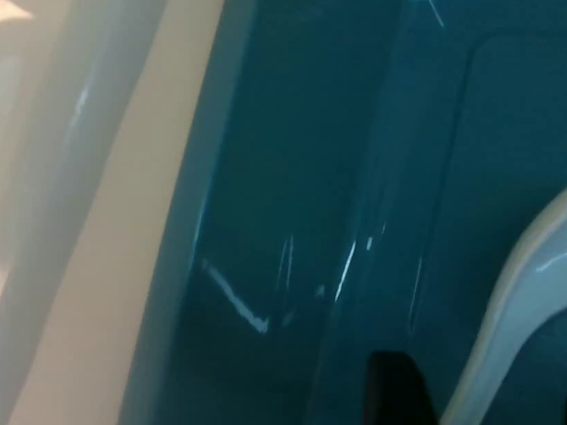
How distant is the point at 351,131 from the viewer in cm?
27.6

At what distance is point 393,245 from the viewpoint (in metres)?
0.264

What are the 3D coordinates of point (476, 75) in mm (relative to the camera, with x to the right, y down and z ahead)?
(79, -56, 263)

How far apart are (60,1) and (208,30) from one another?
4.50 inches

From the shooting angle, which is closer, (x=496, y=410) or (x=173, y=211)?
(x=496, y=410)

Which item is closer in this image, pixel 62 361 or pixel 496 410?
pixel 496 410

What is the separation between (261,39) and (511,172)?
122 mm

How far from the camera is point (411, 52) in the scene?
277 millimetres

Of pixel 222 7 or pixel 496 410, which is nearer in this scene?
pixel 496 410

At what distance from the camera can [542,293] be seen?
227 millimetres

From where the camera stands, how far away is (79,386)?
297 mm

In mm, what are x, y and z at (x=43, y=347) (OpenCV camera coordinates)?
(-124, 70, 317)

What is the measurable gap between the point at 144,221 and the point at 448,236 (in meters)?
0.137

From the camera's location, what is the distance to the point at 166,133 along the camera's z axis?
289mm

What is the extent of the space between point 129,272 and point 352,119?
12.5 centimetres

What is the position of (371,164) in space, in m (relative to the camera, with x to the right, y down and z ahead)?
(0.038, -0.021, 0.273)

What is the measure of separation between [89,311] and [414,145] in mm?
174

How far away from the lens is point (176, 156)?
0.282 meters

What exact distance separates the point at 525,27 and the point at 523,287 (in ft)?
0.348

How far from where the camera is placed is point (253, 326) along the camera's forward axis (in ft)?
0.898

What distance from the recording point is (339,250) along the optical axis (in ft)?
0.893
